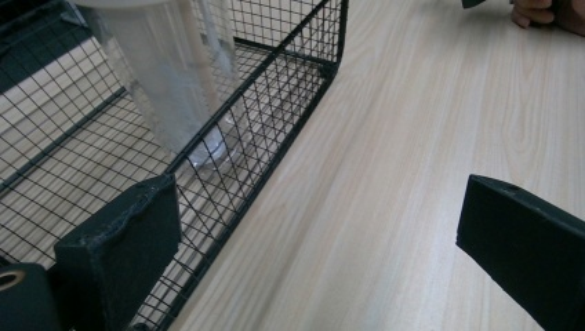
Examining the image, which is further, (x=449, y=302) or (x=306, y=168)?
(x=306, y=168)

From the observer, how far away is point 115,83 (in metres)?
0.347

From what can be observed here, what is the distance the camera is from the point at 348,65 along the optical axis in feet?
1.154

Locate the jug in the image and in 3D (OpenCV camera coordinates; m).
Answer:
[173,76], at (-0.067, -0.050, 0.167)

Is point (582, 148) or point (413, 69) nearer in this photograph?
point (582, 148)

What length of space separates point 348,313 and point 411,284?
0.049 meters

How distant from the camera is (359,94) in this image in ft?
1.056

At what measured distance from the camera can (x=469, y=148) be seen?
27.1 centimetres

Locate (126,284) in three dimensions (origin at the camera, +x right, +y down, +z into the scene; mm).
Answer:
(-35, 25, 63)

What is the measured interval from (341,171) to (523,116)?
0.191 m

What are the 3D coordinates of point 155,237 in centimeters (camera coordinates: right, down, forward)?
(-3.4, 1.8, 7.3)

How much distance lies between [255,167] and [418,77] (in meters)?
0.210

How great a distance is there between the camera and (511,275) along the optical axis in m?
0.076

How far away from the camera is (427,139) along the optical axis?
280 millimetres

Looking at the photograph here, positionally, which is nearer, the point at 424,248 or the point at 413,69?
the point at 424,248

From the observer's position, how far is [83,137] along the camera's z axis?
30.5cm

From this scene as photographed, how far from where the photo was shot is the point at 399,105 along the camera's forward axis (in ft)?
1.012

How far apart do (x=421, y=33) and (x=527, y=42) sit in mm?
122
